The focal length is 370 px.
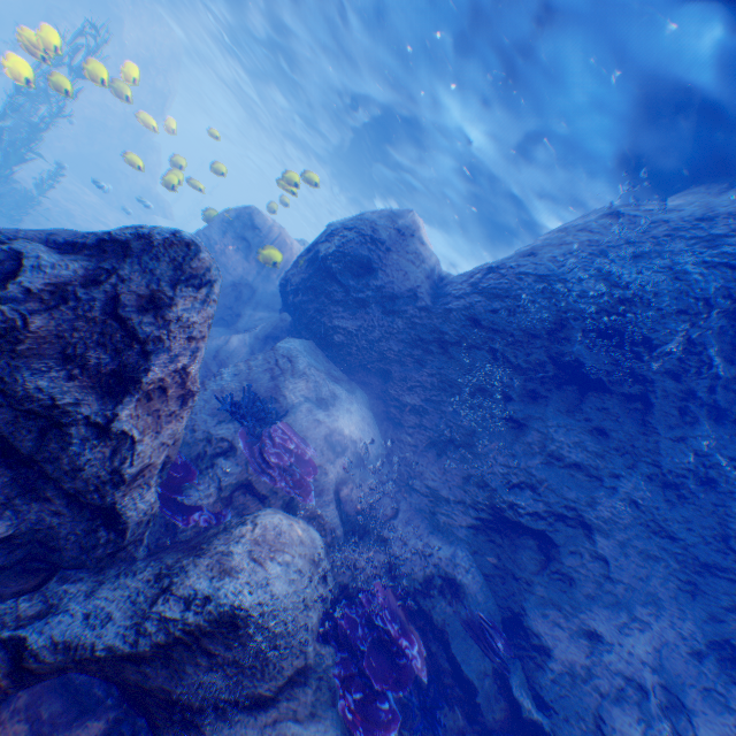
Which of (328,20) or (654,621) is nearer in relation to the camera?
(654,621)

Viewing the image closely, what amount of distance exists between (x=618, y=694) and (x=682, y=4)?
9.97 m

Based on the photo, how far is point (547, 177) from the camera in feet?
35.0

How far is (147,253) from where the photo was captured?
11.6 ft

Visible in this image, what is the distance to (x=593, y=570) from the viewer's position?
5.66 meters

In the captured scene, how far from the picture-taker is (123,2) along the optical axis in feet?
79.6

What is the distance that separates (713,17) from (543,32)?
303 centimetres

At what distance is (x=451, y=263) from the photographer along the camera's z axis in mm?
22453

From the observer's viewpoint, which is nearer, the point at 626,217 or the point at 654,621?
the point at 654,621

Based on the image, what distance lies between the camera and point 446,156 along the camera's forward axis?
1368 cm

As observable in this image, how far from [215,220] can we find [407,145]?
8.78 metres

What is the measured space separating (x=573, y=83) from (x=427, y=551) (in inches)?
389

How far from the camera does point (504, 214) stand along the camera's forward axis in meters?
13.9

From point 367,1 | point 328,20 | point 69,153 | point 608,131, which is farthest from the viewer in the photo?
point 69,153

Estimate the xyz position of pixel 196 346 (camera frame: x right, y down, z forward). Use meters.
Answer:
(-1.81, -0.22, 3.88)

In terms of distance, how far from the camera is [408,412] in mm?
7328

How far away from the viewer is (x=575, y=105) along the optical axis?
27.1ft

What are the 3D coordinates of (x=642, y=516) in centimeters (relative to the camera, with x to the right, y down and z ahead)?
(429, 233, 576)

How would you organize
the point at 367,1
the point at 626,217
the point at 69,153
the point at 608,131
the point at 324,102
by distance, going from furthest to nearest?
1. the point at 69,153
2. the point at 324,102
3. the point at 367,1
4. the point at 608,131
5. the point at 626,217

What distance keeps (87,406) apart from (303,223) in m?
61.2

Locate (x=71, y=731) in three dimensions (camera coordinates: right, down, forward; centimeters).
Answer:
(-296, 364, 368)

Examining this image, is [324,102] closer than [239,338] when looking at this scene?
No

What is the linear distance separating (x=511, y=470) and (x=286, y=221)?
3070 inches
